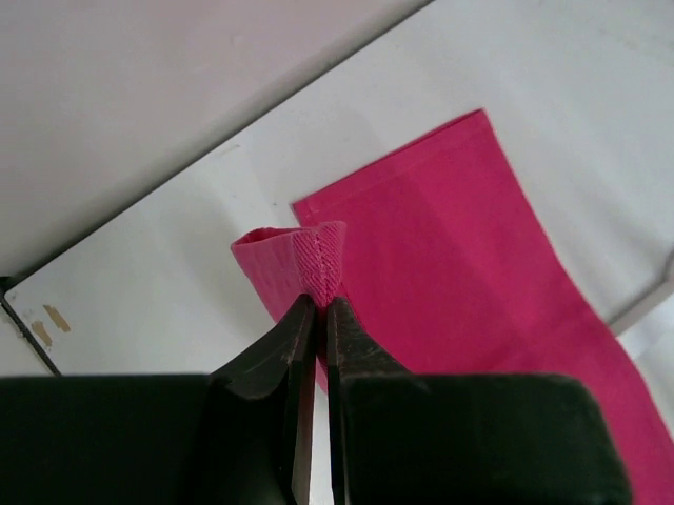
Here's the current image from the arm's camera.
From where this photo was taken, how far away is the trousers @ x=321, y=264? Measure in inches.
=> I'd estimate 5.8 in.
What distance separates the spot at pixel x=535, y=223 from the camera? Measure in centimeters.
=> Around 39.9 cm.
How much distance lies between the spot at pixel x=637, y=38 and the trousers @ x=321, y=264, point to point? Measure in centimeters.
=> Roughly 47.2 cm.
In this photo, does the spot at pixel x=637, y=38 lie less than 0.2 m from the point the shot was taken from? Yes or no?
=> No.
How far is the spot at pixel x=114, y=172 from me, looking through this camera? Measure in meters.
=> Approximately 0.339 m.
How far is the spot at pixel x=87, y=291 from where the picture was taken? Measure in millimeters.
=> It's about 373 mm away.
